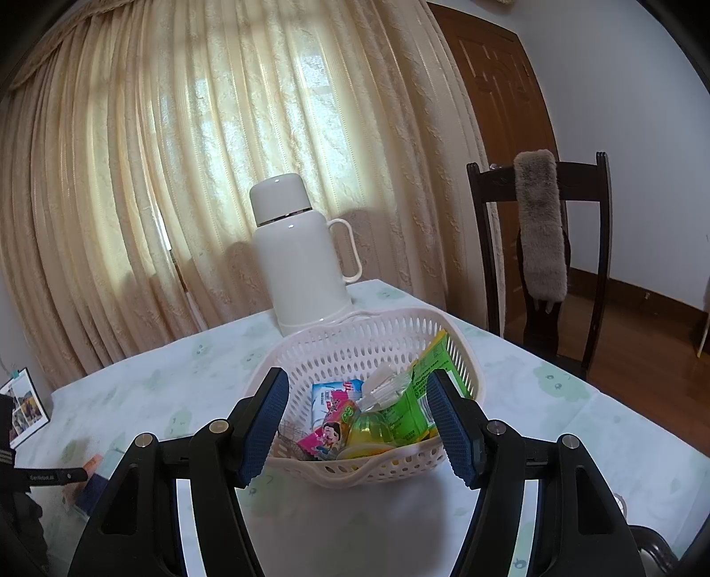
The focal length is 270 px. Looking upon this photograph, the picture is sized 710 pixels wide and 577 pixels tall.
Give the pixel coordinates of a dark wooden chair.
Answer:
(583, 182)

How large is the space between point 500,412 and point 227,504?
211mm

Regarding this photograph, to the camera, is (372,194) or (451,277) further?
(451,277)

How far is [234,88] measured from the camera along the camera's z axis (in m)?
0.665

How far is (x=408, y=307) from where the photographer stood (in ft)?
0.816

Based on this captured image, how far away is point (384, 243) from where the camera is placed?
3.441 feet

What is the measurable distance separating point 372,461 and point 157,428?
321 millimetres

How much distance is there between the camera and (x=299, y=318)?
1.278ft

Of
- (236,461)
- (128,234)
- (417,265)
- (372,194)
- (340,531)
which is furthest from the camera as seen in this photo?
(417,265)

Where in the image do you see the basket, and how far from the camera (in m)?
(355,329), 0.262 m

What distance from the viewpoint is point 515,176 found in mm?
533

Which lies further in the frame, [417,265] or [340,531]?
[417,265]

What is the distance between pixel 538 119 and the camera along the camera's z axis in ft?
4.092

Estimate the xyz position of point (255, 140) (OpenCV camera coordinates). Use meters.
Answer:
(-0.344, -0.551, 0.779)

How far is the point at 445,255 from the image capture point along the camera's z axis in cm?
116.9

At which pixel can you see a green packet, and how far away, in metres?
(417, 400), 0.173 metres

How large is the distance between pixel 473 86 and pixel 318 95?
3.046 feet

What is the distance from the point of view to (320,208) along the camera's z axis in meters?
0.869

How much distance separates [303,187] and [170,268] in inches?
27.28

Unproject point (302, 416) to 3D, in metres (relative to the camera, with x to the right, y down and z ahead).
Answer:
(-0.047, 0.103, 0.224)

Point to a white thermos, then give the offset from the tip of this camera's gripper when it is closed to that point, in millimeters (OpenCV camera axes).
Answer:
(302, 266), offset (-75, -83, 240)

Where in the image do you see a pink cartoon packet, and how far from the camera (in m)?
[326,437], 0.168 m
